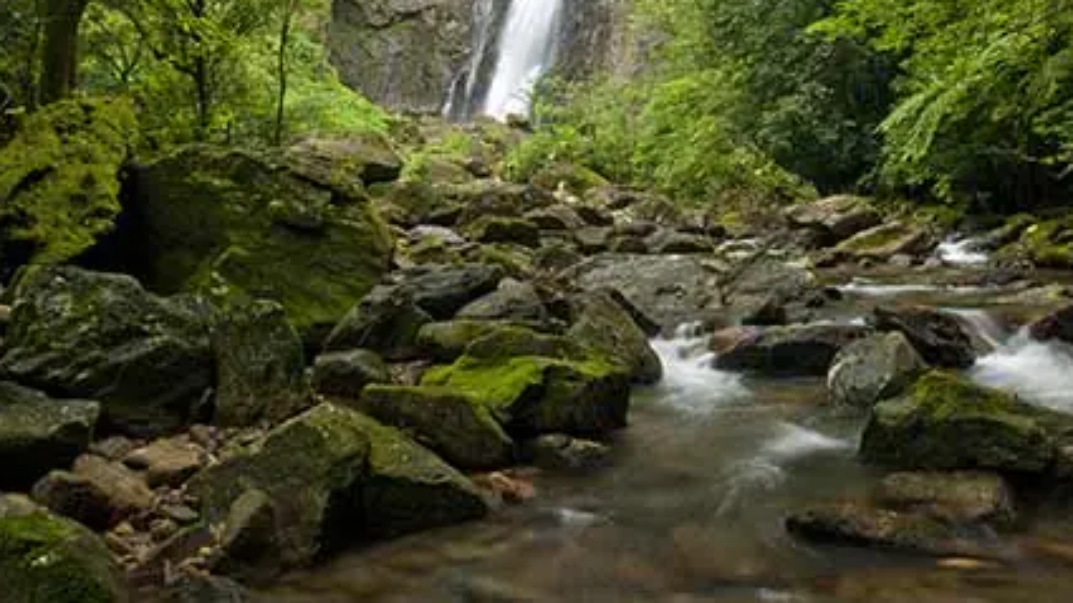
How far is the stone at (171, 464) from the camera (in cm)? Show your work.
Endpoints: (122, 460), (208, 458)
Actual size ≈ 36.2 cm
Size in pixels = √((208 − 122)² + (460 − 458)²) = 86 px
Focal length ≈ 1120 px
Distance from the camera = focal length × actual size / size in pixels = 1120 × 36.2 / 86 = 471.4 cm
